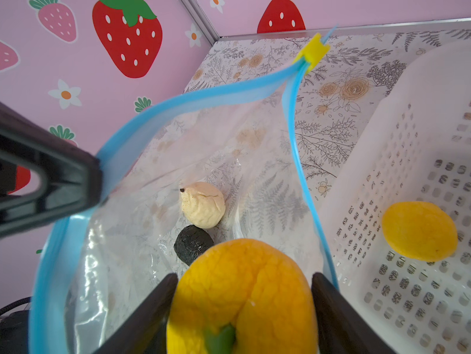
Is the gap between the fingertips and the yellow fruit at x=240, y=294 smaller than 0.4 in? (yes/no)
no
